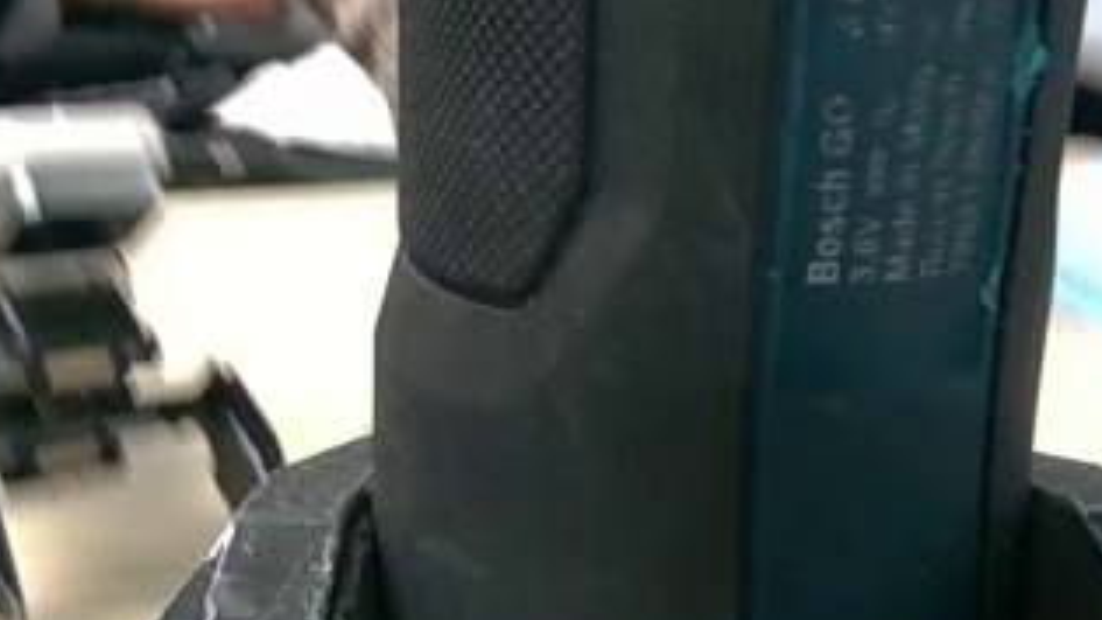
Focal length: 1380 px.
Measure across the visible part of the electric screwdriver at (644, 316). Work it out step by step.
Actual size ≈ 3.4 cm
Endpoints: (387, 308), (1041, 329)
Apparent size = √((1041 − 387)² + (329 − 308)²) = 654 px
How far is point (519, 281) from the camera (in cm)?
6.6
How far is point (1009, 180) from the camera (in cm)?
6.4
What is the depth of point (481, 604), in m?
0.072
